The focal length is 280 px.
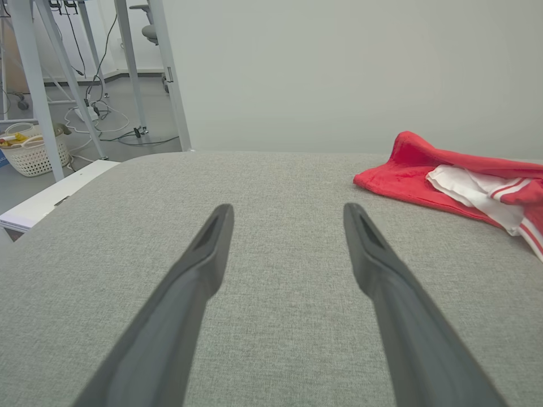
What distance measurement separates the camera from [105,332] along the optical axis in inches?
8.40

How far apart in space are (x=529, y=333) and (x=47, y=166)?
156.8 centimetres

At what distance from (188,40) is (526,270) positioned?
70.2 centimetres

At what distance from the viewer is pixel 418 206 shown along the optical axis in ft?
1.018

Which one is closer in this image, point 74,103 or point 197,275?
point 197,275

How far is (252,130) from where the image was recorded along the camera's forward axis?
28.01 inches

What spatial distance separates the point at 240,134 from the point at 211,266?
2.222 ft

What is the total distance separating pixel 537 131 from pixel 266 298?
75.8 centimetres

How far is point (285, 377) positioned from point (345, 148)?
0.602 metres

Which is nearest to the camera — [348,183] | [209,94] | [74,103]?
[348,183]

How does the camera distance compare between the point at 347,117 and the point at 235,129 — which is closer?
the point at 347,117

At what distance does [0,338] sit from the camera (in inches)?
8.36

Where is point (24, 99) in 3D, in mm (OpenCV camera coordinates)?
(-1889, -795, 2051)

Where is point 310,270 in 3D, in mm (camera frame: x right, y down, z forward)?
(35, 59, 247)

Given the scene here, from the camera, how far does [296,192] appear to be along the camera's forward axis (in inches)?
13.59

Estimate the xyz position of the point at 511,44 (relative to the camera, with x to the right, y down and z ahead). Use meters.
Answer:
(0.478, -0.316, 0.508)

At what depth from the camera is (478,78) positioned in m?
0.554

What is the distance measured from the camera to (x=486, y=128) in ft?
2.006

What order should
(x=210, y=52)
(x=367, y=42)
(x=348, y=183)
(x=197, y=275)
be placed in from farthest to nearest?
(x=210, y=52) → (x=367, y=42) → (x=348, y=183) → (x=197, y=275)

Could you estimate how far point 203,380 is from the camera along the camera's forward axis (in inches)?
7.27

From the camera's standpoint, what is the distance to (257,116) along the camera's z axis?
2.254 feet

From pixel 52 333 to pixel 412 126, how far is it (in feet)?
2.347

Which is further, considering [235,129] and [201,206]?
[235,129]
